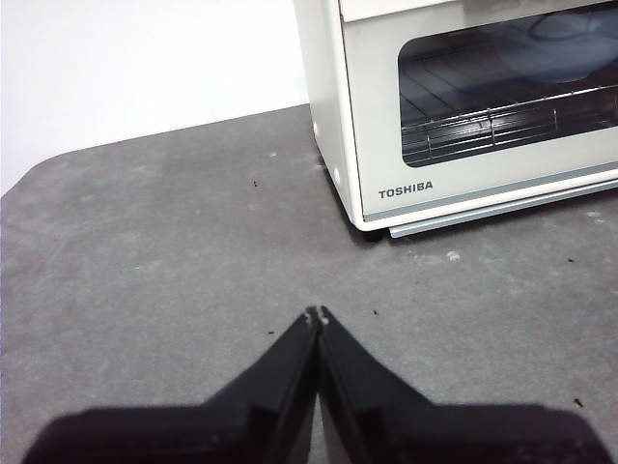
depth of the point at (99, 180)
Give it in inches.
23.1 inches.

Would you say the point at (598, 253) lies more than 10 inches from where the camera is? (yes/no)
Yes.

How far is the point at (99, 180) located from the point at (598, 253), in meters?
0.567 meters.

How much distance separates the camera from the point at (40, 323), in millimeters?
348 millimeters.

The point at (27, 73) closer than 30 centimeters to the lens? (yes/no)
No.

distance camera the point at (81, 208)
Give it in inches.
20.4 inches.

